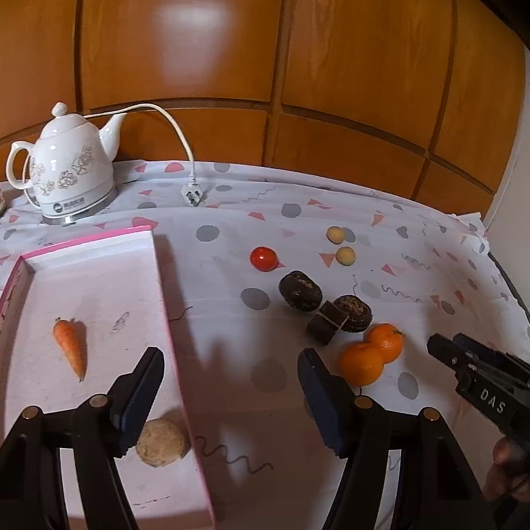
**Question:** Ranked by vertical place in the image, with rank 1 nearest the top edge, which of the kettle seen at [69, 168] or the red tomato seen at [262, 258] has the higher-numbered rank?
A. the red tomato
B. the kettle
**Answer:** A

**Question:** To slide the red tomato seen at [262, 258] horizontally in the image until it touches the kettle, which way does the red tomato seen at [262, 258] move, left or right?
A. right
B. left
**Answer:** B

**Question:** From the viewpoint of someone facing the lens, which side is the red tomato seen at [262, 258] on when compared to the kettle, right or left?
A. left
B. right
**Answer:** A

**Question:** Looking from the bottom of the picture upward, is the red tomato seen at [262, 258] seen later than the kettle?
A. no
B. yes
**Answer:** A

**Question:** Which way should the camera turn, right or left, for the carrot to still be visible after whatever is at the centre of the current view has left the frame?
A. right
B. left
**Answer:** B

**Question:** Suppose we store range-from-camera for the kettle and the carrot. Which gets the minimum of the two ranges, the carrot or the kettle?
A. the kettle
B. the carrot
**Answer:** B

